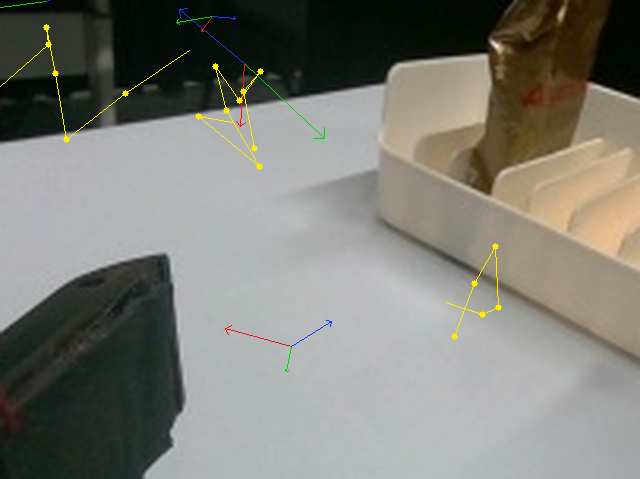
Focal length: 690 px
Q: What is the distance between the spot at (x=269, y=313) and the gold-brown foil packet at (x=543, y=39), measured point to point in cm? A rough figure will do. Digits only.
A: 20
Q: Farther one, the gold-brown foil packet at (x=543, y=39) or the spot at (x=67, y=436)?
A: gold-brown foil packet at (x=543, y=39)
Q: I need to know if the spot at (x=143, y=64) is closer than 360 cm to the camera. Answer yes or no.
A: yes
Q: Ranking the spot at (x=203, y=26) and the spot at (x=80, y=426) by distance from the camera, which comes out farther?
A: spot at (x=203, y=26)
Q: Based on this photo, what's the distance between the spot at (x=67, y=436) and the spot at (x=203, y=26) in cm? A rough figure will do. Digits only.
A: 260
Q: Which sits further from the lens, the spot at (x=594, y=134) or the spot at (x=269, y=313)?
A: spot at (x=594, y=134)
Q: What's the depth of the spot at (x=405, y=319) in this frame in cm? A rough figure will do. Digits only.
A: 33
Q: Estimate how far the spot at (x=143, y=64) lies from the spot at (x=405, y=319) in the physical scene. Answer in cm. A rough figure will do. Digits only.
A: 231
